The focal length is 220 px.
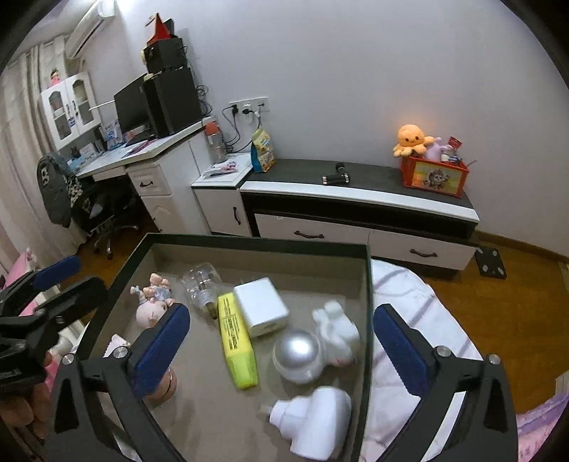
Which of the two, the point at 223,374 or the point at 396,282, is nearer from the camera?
the point at 223,374

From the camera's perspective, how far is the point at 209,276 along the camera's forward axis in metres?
0.241

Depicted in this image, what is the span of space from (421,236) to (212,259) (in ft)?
3.062

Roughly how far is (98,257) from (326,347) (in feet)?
7.129

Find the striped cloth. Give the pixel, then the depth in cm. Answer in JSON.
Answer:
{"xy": [402, 291], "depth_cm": 21.3}

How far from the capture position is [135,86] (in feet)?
3.056

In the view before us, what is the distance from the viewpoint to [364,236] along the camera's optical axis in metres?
0.978

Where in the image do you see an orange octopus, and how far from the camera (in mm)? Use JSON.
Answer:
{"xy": [411, 139], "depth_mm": 764}

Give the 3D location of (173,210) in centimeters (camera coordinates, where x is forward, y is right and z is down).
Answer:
(108.3, -57.8, -18.3)

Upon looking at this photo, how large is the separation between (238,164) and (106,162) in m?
0.959

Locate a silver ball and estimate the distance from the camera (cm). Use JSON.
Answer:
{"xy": [299, 354], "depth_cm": 15.1}

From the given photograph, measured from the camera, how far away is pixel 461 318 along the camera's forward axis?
2.487ft

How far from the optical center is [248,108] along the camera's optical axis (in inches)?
42.20

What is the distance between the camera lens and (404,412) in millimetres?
124

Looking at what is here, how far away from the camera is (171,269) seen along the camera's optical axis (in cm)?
28.2

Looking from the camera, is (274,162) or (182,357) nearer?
(182,357)

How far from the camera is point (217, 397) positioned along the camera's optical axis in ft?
0.523

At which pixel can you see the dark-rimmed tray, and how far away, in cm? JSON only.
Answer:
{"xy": [256, 244], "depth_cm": 23.2}

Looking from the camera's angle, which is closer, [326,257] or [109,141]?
[326,257]

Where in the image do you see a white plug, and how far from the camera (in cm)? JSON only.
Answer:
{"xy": [313, 419], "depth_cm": 10.3}

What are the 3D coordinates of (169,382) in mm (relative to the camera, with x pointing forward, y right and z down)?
(159, -106, 133)

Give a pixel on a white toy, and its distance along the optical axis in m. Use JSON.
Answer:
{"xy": [336, 331], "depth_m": 0.145}

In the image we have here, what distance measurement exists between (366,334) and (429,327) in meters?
0.091
